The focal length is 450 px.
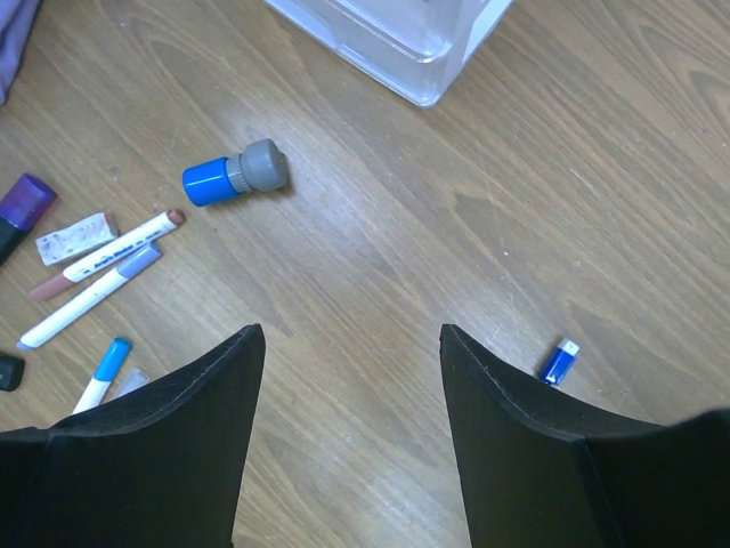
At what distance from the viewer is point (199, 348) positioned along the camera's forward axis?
32.0 cm

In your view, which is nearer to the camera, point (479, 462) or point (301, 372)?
point (479, 462)

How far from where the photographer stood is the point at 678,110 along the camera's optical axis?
30.2 cm

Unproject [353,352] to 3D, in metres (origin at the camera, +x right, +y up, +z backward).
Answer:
(-0.011, -0.053, -0.314)

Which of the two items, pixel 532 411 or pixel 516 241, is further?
pixel 516 241

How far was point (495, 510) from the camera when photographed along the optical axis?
0.279 feet

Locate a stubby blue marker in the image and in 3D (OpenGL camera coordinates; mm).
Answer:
[234, 175], at (-87, 66, -292)

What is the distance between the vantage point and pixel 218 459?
0.103m

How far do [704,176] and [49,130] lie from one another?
18.42 inches

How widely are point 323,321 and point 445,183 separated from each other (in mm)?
128

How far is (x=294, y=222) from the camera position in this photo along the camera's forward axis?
1.040 feet

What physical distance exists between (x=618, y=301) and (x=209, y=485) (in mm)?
293

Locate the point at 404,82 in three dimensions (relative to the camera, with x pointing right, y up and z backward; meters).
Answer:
(0.024, 0.128, -0.295)

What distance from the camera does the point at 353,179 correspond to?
12.40 inches

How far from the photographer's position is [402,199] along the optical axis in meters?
0.313

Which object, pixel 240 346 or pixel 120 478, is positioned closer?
pixel 120 478

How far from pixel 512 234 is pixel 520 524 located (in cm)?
25.5

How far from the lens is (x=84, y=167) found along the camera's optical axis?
12.86 inches
